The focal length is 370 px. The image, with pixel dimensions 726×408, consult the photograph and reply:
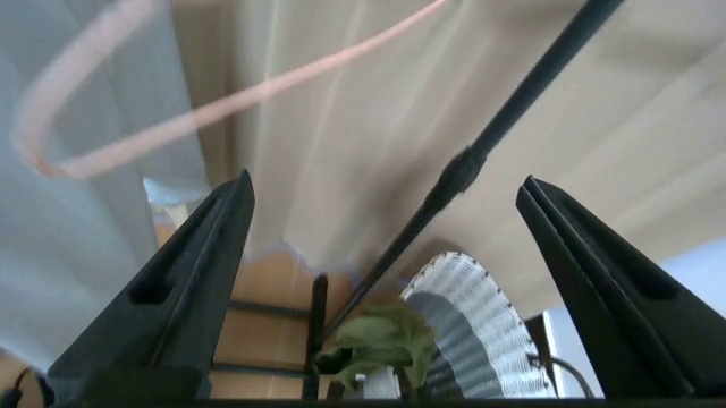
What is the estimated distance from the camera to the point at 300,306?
1.065m

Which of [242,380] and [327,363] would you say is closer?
[327,363]

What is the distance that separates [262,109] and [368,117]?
203 millimetres

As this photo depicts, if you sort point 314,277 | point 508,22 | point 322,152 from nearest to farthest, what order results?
point 508,22 < point 322,152 < point 314,277

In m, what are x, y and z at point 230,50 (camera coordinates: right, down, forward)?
(-0.220, -0.262, 0.608)

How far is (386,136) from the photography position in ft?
2.419

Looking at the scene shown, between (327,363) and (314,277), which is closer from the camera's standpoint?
(327,363)

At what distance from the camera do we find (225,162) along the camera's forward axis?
33.22 inches

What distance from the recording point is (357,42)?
577mm

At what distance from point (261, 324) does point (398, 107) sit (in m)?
0.697

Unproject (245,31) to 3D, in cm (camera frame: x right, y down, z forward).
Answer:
(-18.0, -27.1, 56.2)

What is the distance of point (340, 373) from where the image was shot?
61.3 cm

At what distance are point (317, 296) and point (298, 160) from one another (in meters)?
0.446

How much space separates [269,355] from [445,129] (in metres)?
0.735

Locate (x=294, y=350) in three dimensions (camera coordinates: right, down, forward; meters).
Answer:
(-0.187, 0.396, 1.005)

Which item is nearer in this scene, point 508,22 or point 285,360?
point 508,22

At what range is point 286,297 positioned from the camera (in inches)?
41.91

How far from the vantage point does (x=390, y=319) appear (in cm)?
59.7

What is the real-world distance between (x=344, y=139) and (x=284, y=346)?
23.70 inches

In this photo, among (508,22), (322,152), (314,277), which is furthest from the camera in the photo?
(314,277)

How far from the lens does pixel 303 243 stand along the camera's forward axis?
1.101 m

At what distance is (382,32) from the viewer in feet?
1.837

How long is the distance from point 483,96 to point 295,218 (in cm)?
59.0
